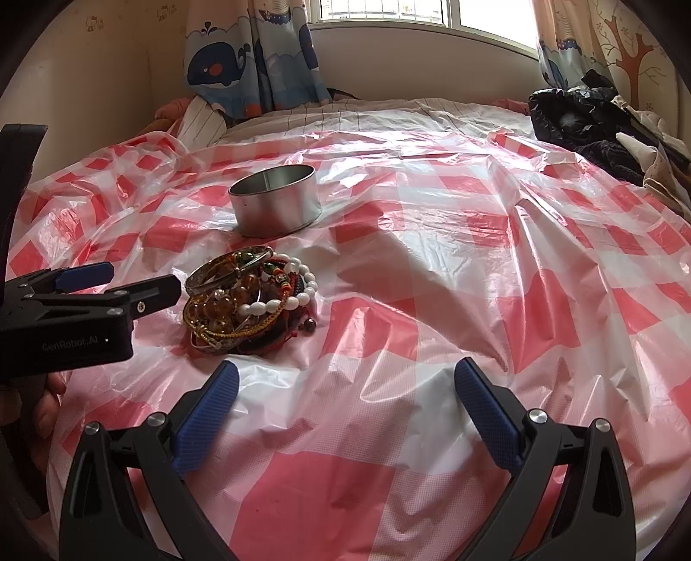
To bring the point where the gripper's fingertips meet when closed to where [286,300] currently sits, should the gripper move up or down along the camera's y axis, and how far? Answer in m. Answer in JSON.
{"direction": "up", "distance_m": 0.030}

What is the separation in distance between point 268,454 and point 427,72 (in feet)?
4.101

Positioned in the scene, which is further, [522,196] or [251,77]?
[251,77]

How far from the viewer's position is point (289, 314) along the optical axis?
16.2cm

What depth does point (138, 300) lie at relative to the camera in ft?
0.323

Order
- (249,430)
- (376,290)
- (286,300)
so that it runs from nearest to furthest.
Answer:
1. (249,430)
2. (286,300)
3. (376,290)

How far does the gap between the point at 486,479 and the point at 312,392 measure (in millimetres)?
85

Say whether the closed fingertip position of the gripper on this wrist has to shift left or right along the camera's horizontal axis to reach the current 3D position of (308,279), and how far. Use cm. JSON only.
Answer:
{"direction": "left", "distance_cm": 2.9}

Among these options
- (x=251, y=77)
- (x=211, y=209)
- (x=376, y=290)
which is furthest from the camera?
(x=251, y=77)

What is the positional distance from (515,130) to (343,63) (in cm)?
70.5

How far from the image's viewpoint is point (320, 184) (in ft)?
1.086

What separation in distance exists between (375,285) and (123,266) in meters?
0.280

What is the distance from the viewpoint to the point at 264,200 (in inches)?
9.10

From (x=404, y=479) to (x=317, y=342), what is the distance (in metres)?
0.090

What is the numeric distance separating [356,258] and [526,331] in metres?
0.127

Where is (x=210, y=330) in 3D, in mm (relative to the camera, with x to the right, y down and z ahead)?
(-82, 24, 143)

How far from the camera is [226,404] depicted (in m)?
0.095

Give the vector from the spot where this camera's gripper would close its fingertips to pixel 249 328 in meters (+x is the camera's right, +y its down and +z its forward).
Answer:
(-0.058, -0.014, 0.017)

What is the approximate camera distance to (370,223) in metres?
0.203

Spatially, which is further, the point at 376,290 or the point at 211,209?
the point at 211,209

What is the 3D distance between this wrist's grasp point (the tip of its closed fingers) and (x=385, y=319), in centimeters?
3.6

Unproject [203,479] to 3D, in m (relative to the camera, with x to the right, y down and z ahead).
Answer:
(-0.059, 0.078, 0.076)

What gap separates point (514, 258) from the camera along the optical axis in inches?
6.67

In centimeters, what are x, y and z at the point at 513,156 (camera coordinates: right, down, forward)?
(32.9, -26.4, 40.4)

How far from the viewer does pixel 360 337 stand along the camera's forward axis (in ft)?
0.464

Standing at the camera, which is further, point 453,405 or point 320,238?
point 320,238

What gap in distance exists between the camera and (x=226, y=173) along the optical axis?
37.5 centimetres
